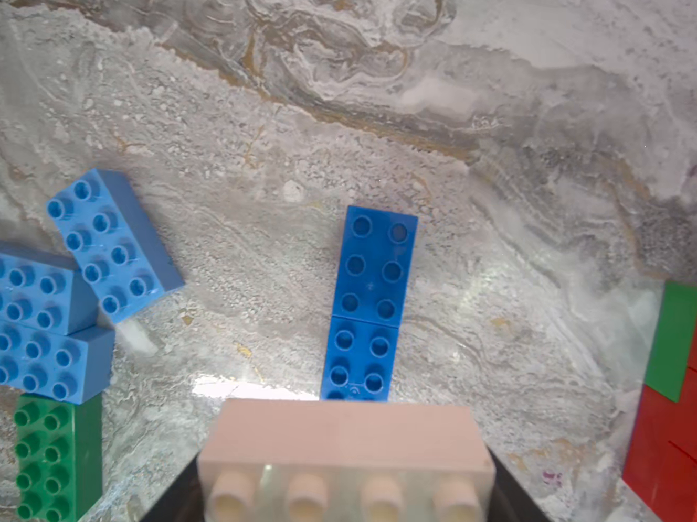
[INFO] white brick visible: YES
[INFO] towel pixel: not in frame
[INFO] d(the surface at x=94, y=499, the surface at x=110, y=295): 12.0 cm
